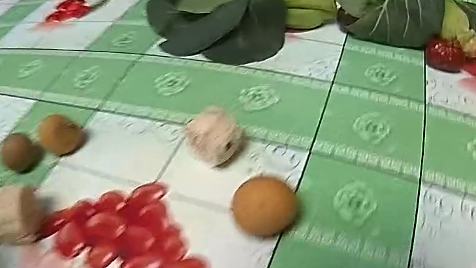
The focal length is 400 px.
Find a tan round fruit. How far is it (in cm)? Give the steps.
Position in the image: (265, 206)
Opposite edges: (242, 231), (287, 182)
Size in the image = √((287 − 242)² + (231 − 182)²) = 67 px
True size ≈ 2.7 cm
Distance from the camera = focal length × true size ÷ size in the image = 400 × 2.7 ÷ 67 = 16.1 cm
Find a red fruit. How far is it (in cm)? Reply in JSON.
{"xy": [445, 53], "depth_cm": 21.5}
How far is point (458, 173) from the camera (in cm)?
17.5
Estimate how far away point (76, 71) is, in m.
0.285
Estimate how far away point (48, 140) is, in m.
0.217
